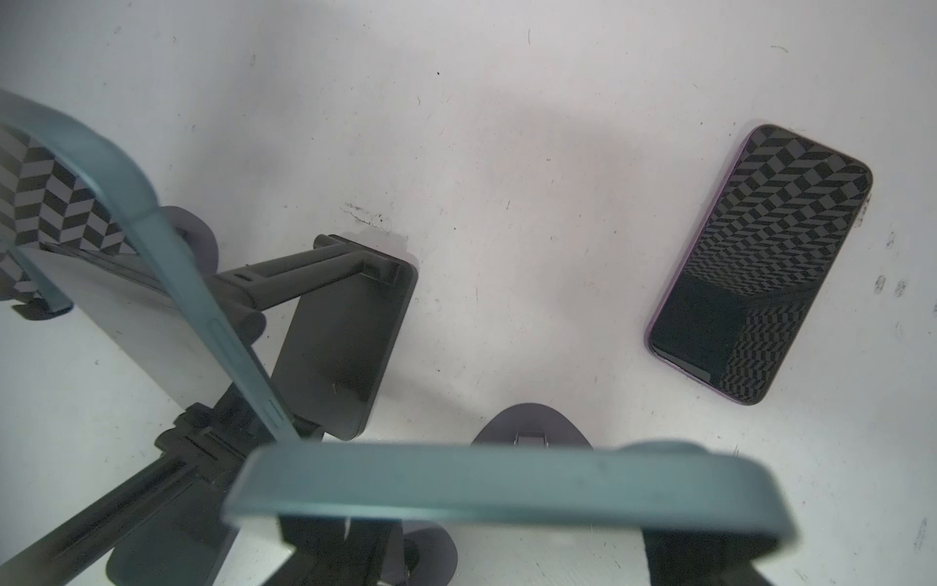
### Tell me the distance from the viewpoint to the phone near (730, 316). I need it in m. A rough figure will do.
Approximately 0.19 m.

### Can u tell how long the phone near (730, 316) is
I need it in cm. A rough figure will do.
Around 15 cm long.

